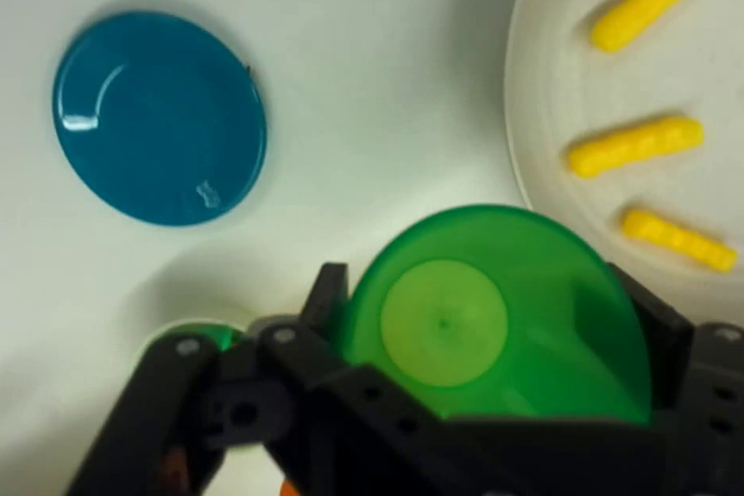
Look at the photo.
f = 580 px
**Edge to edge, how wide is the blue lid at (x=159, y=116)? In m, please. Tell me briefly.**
Roughly 0.099 meters.

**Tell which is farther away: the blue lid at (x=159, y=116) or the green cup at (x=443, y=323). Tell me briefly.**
The blue lid sits farther back.

